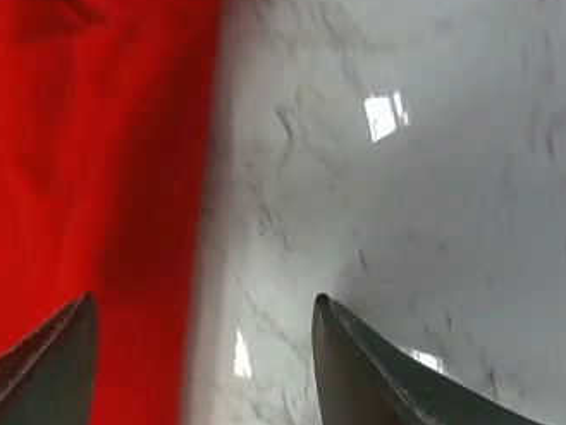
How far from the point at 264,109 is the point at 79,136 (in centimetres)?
5.3

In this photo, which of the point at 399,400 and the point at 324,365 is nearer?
the point at 399,400

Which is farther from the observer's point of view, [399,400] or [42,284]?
[42,284]

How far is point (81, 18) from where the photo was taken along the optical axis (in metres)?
0.159

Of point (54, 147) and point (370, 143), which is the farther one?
point (54, 147)

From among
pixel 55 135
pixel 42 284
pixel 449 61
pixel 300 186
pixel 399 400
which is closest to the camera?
pixel 399 400

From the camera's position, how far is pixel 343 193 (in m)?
0.145

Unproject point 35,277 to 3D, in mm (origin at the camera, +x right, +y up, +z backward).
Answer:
(-78, -21, -204)

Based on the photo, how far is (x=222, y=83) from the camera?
5.96 inches

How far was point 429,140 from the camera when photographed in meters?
0.131

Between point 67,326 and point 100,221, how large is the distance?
0.165 ft

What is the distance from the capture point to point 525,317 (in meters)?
0.133

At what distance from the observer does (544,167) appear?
122 mm

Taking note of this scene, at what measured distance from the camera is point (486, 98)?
0.124m

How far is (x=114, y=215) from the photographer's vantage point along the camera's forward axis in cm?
16.7

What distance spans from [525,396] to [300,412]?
5.7 centimetres

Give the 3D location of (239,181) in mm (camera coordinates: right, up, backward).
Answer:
(-10, 7, -157)

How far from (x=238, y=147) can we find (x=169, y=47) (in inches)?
1.06

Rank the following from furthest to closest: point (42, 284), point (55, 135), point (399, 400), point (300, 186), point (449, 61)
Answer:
point (42, 284) > point (55, 135) > point (300, 186) > point (449, 61) > point (399, 400)

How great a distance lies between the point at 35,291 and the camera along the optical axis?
20.7 centimetres

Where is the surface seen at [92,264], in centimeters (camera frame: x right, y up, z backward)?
(-5.1, -1.4, -17.4)

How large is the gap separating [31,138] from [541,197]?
0.427 ft
